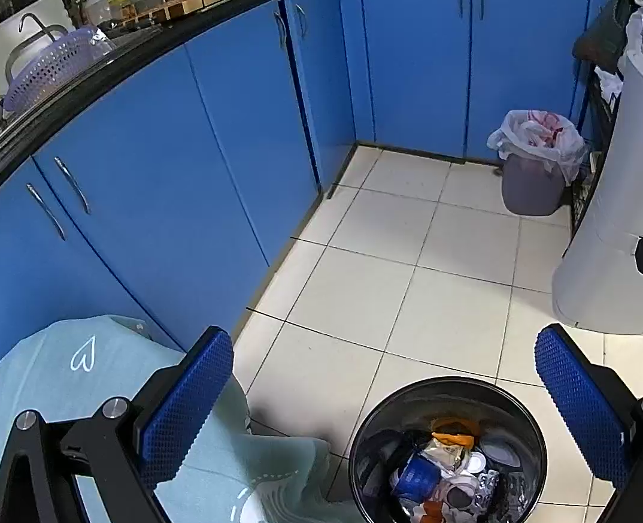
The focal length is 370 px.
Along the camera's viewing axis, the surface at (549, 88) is ninety-four centimetres out.
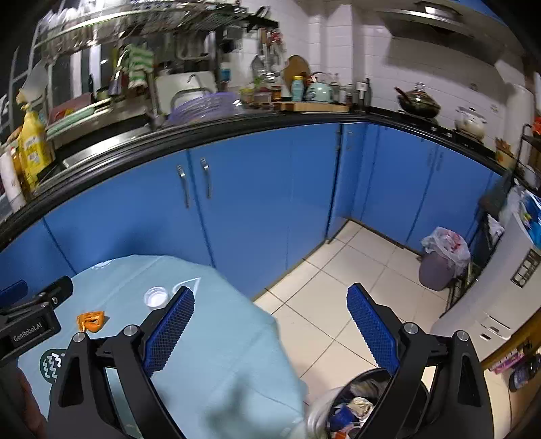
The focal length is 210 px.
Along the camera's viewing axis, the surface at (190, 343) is twenty-three centimetres out.
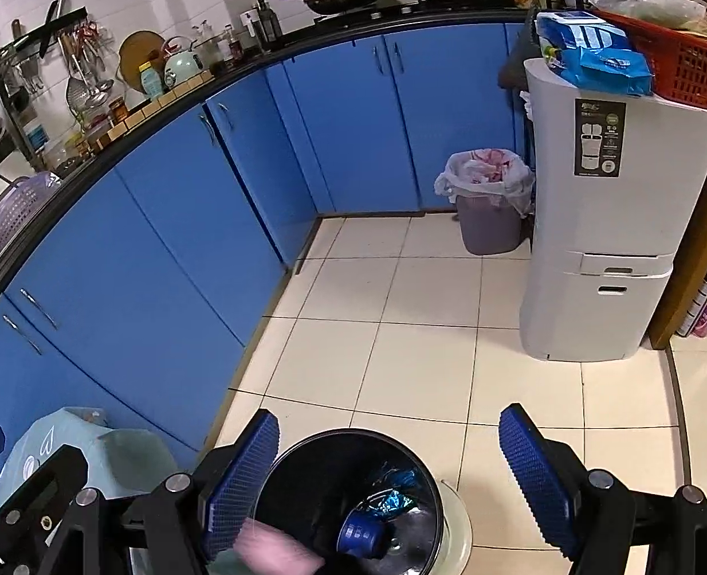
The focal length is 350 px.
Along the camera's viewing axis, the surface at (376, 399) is eighty-nine centimetres out.
